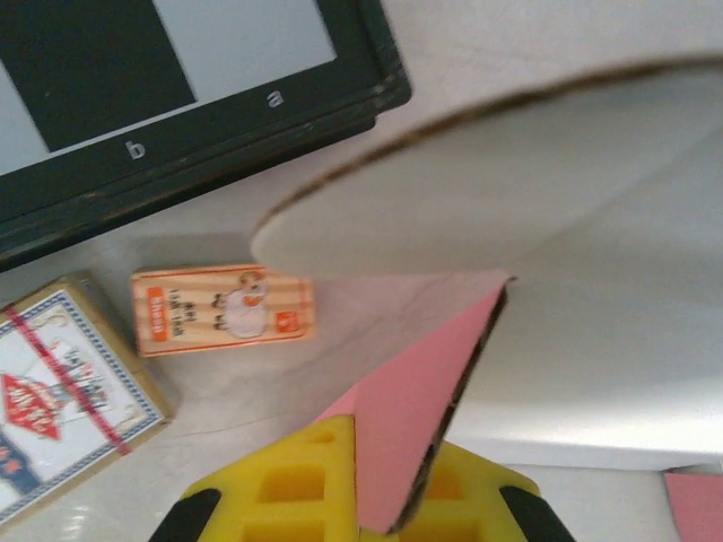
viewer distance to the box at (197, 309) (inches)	5.9
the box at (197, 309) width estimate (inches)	1.1
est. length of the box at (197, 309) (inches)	2.3
